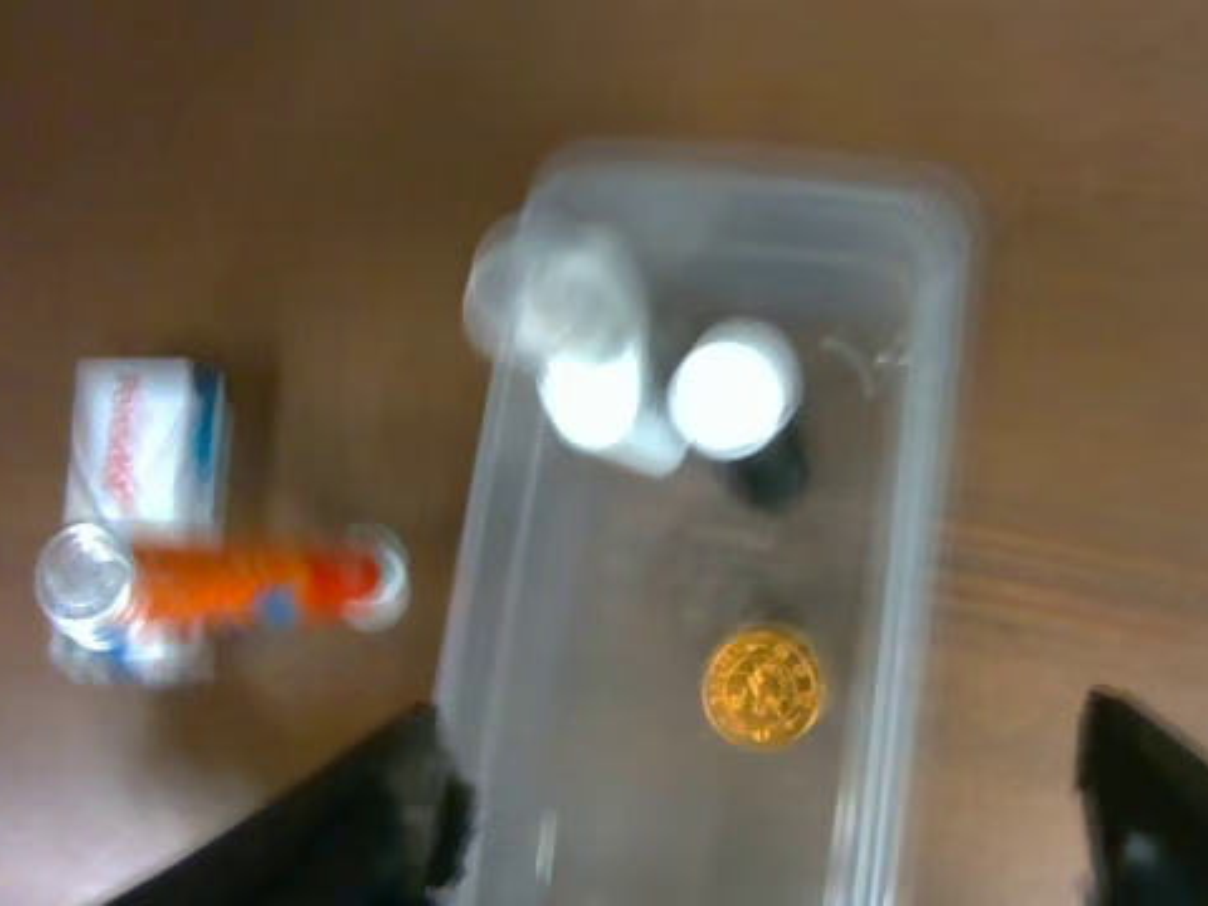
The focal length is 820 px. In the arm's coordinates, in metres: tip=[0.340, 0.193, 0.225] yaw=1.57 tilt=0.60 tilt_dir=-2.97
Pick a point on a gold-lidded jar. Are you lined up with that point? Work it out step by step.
Gold-lidded jar: pixel (763, 670)
Spot straight below the gripper: (791, 642)
Gap right in the image ≈ -0.009 m
Gap up in the image ≈ -0.009 m
Image right, in the arm's axes = (cos(yaw), sin(yaw)) = (cos(1.57), sin(1.57)) = (0.001, 1.000)
Image up, in the arm's axes = (-sin(yaw), cos(yaw)) = (-1.000, 0.001)
Move = gap right * image right + gap up * image up = -0.009 * (0.001, 1.000) + (-0.009) * (-1.000, 0.001) = (0.009, -0.009) m
Goal = tip + move = (0.340, 0.193) + (0.009, -0.009) = (0.349, 0.184) m
Distance to move = sqrt(0.009^2 + (-0.009)^2) = 0.013 m
Lined up (within 0.02 m)? 0.013 < 0.02, so yes
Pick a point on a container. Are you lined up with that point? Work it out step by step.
Container: pixel (622, 564)
Spot straight below the gripper: (791, 642)
Gap right in the image ≈ -0.071 m
Gap up in the image ≈ 0.026 m
Image right, in the arm's axes = (cos(yaw), sin(yaw)) = (cos(1.57), sin(1.57)) = (0.001, 1.000)
Image up, in the arm's axes = (-sin(yaw), cos(yaw)) = (-1.000, 0.001)
Move = gap right * image right + gap up * image up = -0.071 * (0.001, 1.000) + 0.026 * (-1.000, 0.001) = (-0.026, -0.071) m
Goal = tip + move = (0.340, 0.193) + (-0.026, -0.071) = (0.314, 0.122) m
Distance to move = sqrt((-0.026)^2 + (-0.071)^2) = 0.076 m
Lined up (within 0.02 m)? 0.076 >= 0.02, so no
